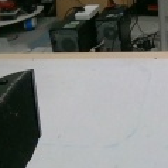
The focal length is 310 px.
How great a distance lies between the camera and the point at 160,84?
38.0 cm

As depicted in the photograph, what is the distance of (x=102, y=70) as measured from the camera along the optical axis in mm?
440

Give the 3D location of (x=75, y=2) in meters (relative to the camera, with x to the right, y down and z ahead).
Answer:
(-0.066, -0.692, 2.597)

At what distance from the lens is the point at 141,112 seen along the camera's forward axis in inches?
13.12

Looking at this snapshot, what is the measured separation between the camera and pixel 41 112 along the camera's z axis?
0.369 m

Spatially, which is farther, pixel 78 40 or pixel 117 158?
pixel 78 40

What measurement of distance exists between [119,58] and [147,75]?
0.235 ft

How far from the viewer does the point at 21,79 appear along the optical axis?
94 millimetres

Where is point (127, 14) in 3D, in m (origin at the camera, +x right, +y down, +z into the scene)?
(0.277, -0.435, 1.894)

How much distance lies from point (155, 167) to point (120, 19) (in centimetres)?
156.0

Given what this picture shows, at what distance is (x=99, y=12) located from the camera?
6.130 ft

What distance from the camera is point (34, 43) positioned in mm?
2505

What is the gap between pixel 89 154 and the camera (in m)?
0.286

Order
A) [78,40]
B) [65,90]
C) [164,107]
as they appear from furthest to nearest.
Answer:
[78,40] → [65,90] → [164,107]

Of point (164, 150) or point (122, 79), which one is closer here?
point (164, 150)

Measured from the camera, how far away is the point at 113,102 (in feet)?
1.183

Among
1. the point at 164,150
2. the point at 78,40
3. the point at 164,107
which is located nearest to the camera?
the point at 164,150

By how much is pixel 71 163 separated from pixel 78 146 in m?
0.023

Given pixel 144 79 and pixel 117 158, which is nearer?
pixel 117 158

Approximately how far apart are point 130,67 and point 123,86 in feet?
0.179

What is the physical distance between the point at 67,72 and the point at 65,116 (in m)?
0.112

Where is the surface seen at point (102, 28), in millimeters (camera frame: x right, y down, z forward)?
(108, -315, 1747)

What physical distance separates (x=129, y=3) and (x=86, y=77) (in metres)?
2.402
